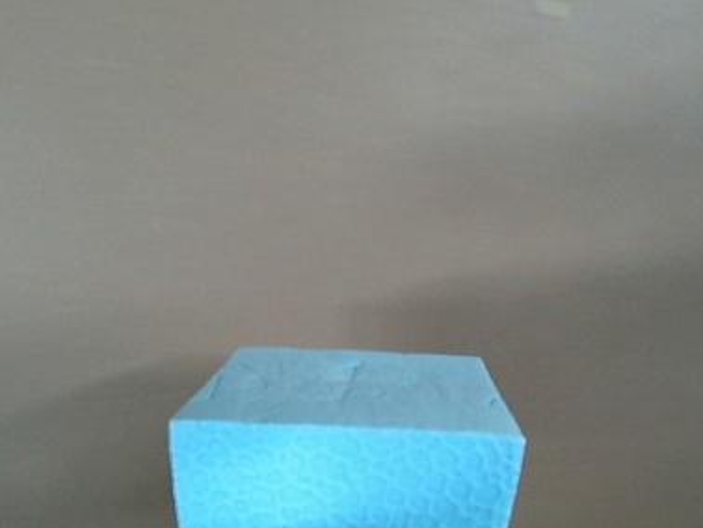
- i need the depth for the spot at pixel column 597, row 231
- about 0.254 meters
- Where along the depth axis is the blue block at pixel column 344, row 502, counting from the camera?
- about 0.111 meters
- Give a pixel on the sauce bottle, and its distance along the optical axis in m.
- no sauce bottle in view
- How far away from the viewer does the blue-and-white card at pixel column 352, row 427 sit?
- not visible
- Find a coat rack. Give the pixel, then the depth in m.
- not in this picture
